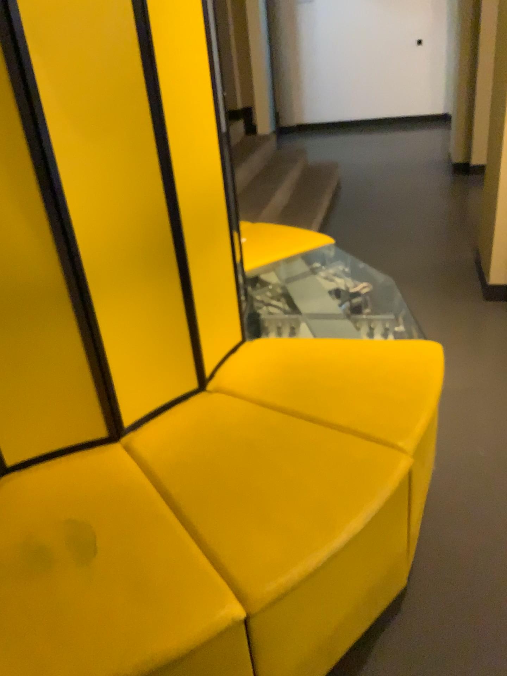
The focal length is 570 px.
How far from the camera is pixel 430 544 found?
1.65 meters

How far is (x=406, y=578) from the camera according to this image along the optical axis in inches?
60.6

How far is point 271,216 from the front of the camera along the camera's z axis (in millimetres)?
3994

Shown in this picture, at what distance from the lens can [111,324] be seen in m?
1.33

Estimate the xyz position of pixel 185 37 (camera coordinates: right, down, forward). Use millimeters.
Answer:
(-157, -685, 1330)

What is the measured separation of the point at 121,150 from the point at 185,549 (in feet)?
2.72

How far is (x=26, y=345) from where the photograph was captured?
1.24 metres

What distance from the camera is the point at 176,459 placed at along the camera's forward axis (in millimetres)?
1307

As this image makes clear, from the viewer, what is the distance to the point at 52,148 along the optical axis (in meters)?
1.10

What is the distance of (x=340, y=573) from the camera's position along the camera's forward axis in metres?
1.17

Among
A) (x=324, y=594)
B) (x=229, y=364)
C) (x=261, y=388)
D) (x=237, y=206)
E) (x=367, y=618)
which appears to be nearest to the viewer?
(x=324, y=594)

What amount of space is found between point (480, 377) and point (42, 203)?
1883mm

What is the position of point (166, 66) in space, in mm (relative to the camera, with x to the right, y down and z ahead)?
(-193, -595, 1281)

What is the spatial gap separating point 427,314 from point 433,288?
0.35 m

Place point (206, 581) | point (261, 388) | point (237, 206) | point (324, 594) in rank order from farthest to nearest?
point (237, 206)
point (261, 388)
point (324, 594)
point (206, 581)

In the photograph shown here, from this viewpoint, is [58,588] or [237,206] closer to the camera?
[58,588]

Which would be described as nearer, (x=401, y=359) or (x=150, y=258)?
(x=150, y=258)

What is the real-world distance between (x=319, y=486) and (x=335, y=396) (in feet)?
1.06

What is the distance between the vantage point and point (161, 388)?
1480 millimetres

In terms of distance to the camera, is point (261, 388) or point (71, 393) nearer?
point (71, 393)

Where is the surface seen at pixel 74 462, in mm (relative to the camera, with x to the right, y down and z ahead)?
(-418, 308, 1334)

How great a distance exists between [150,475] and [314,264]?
141cm

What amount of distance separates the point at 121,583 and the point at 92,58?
38.9 inches
